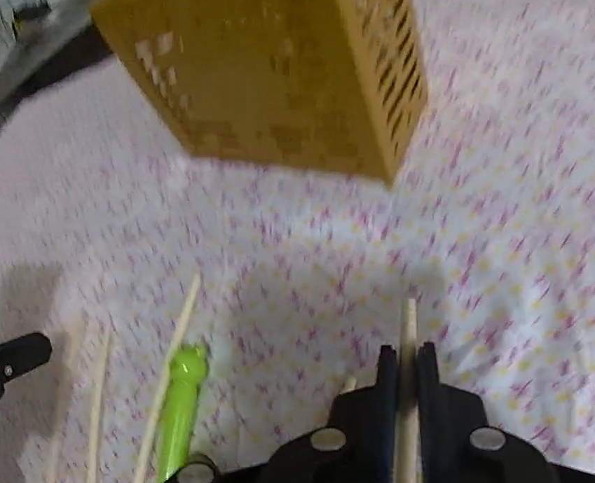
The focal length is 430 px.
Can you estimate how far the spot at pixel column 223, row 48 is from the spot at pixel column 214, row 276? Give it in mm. 115 millimetres
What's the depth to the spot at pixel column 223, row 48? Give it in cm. 17.4 centimetres
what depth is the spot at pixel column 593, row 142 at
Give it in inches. 7.1 inches
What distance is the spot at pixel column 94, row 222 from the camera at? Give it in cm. 29.9 centimetres
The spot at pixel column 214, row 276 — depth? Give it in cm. 22.8 centimetres
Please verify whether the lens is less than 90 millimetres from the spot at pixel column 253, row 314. nope
